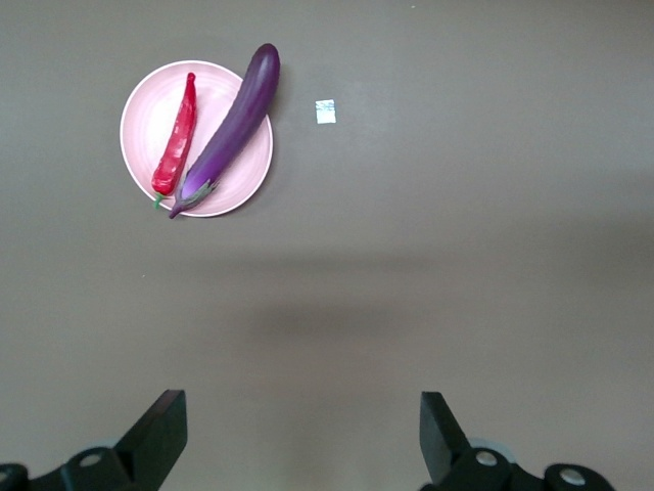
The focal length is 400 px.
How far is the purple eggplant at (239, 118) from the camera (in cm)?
49.6
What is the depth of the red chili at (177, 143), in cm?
52.2
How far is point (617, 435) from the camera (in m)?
0.634
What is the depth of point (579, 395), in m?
0.620
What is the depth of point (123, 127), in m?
0.510
